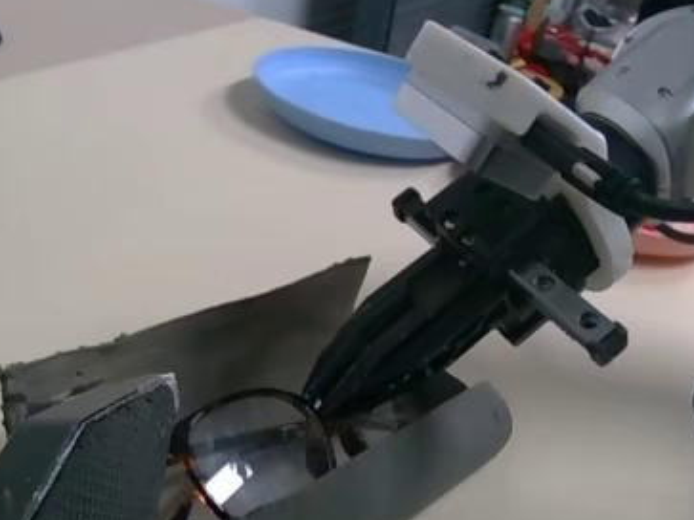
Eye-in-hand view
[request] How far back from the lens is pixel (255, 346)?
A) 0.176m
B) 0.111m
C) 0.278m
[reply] C
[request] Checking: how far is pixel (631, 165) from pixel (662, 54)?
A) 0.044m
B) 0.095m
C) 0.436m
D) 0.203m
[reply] A
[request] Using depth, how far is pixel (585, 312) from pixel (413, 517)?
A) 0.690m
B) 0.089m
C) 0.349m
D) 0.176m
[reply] B
